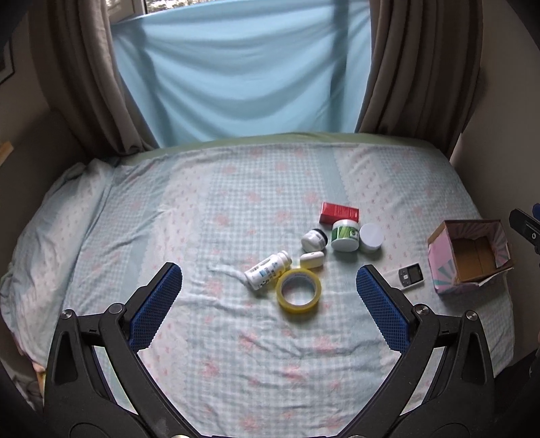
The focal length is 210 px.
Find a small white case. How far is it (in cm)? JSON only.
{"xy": [312, 259], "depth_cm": 46.0}
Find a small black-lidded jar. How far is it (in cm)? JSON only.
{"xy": [314, 239], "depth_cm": 47.6}
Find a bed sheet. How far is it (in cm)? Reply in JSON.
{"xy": [236, 209], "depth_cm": 60.2}
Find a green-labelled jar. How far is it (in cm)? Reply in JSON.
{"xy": [345, 235], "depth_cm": 45.8}
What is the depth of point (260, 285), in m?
0.435
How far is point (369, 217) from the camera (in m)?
0.552
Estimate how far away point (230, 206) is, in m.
0.611
